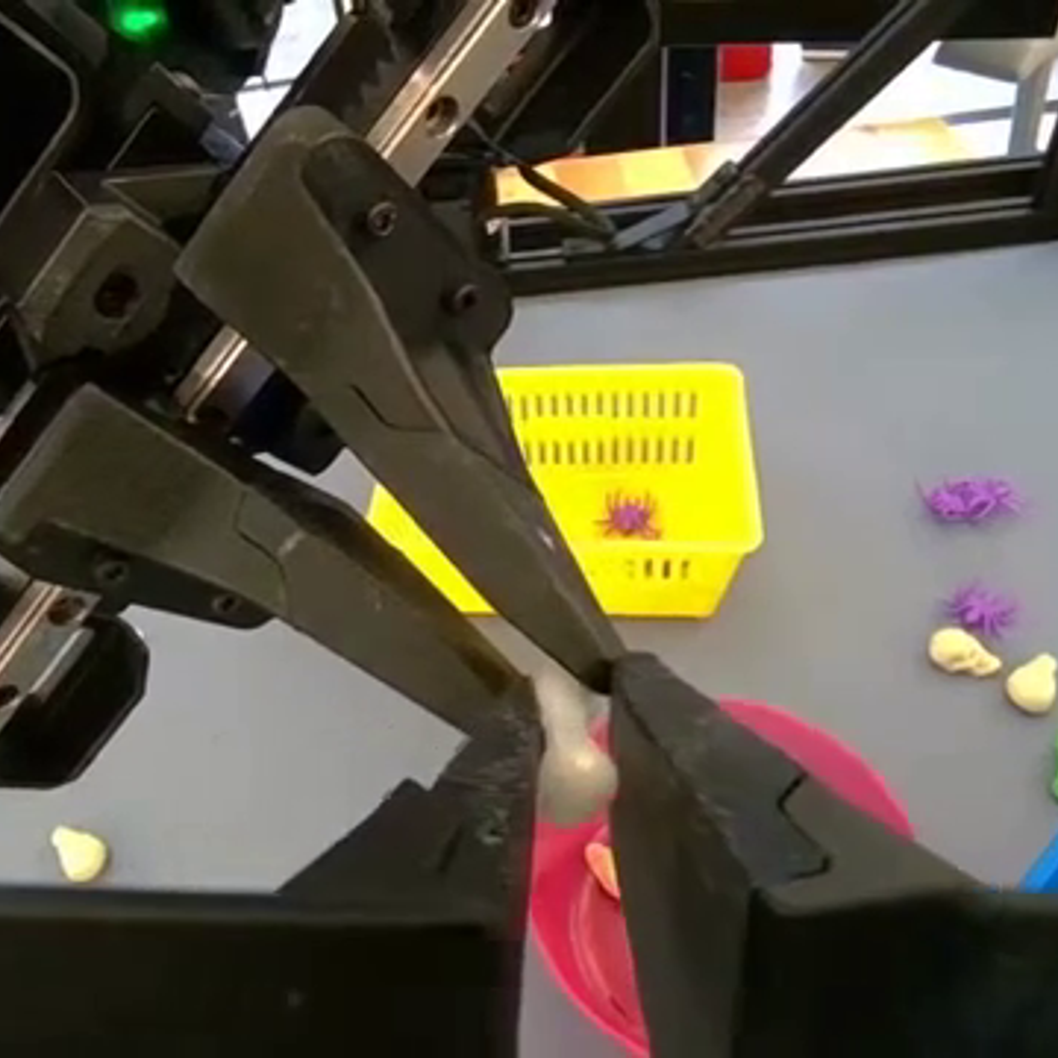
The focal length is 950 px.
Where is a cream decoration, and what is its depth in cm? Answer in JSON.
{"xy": [583, 780], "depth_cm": 9.2}
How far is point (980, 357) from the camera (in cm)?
49.1
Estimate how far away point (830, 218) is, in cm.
58.0
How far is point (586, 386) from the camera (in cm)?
44.1
